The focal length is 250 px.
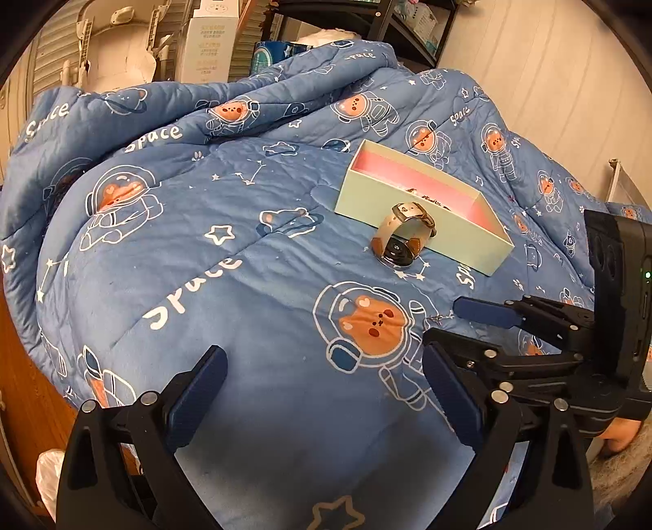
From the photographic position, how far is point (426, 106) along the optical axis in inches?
13.96

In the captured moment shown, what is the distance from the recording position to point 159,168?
199mm

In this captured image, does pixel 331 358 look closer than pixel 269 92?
Yes

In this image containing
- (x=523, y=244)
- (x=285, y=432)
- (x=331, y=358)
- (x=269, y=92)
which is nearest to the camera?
(x=285, y=432)

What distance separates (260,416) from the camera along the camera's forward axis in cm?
10.0

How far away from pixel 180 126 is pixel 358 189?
0.230m

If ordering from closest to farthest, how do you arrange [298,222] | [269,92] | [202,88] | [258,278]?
[258,278], [298,222], [202,88], [269,92]

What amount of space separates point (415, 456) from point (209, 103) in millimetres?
428

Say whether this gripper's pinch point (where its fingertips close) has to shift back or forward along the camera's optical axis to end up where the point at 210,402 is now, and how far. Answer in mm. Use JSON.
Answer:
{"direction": "back", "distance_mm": 44}

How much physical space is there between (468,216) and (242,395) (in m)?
0.388

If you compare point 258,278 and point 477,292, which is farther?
point 477,292

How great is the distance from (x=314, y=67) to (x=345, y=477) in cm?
58.5

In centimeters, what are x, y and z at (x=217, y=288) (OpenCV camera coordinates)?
(-6.5, 0.8, 14.2)

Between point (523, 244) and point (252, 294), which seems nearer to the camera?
point (252, 294)

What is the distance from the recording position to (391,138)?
384 mm

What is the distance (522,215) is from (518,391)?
0.571 meters

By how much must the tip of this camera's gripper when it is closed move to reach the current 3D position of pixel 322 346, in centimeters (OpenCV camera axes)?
(-0.1, 0.6, 0.7)

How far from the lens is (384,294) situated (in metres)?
0.182

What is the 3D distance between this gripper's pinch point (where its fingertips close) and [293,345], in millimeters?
18

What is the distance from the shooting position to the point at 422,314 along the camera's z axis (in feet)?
0.588

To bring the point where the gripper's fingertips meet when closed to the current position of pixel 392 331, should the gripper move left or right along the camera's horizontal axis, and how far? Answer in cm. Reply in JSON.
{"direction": "right", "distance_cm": 4.5}

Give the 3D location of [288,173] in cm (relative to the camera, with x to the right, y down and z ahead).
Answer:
(-4.3, -12.0, 27.8)

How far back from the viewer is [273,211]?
21.5 cm

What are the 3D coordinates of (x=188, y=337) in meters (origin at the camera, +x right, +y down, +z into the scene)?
(-0.071, 0.033, 0.113)

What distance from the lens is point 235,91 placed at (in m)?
0.288

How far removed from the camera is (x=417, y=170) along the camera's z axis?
330mm

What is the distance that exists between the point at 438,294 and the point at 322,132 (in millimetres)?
308
